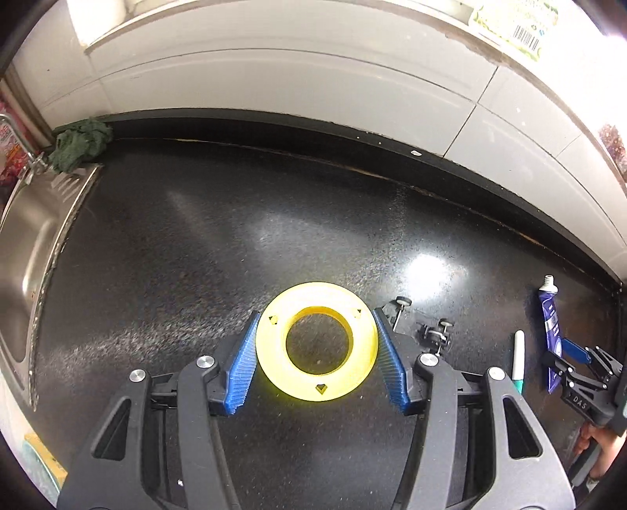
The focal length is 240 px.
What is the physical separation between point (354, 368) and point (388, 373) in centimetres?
1.8

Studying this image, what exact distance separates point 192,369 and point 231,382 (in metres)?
0.014

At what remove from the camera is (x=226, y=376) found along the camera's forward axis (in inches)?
2.76

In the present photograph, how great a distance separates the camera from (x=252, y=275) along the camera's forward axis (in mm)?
203

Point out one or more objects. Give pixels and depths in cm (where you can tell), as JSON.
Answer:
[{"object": "yellow ring", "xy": [316, 340]}, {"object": "black desk", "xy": [243, 219], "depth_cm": 22.3}, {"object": "steel sink", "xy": [23, 251]}, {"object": "green cloth", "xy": [80, 142]}]

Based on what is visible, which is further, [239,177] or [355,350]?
[239,177]

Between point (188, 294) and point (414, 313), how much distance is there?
204 millimetres

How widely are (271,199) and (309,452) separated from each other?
0.774 ft

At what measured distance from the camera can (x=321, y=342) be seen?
19.0 cm

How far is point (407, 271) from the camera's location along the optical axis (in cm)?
21.6

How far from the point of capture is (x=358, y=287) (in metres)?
0.207

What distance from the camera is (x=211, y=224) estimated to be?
21.9 centimetres

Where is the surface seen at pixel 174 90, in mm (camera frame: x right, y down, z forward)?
(-201, -239, 245)

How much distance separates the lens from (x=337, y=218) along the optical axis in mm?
230

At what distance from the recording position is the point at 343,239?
222mm

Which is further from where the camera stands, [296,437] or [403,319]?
[403,319]

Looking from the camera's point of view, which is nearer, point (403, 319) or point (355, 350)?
point (355, 350)

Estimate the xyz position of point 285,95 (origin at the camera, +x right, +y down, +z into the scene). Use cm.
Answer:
(-3.4, -19.3, 24.5)
